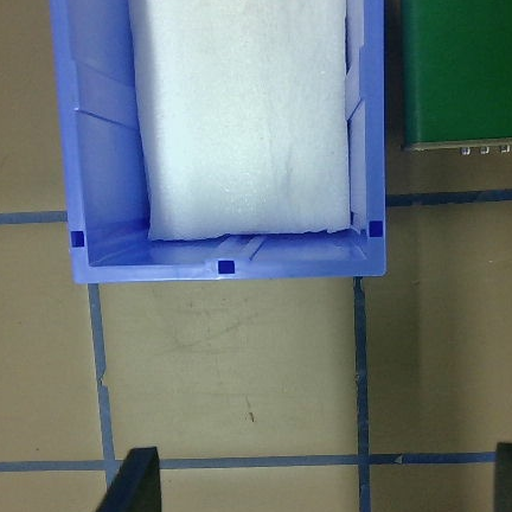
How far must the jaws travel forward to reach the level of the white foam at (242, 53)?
0.294 m ahead.

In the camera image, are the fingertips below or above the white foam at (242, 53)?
In the camera image, the fingertips are below the white foam at (242, 53).

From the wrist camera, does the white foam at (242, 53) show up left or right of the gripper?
left

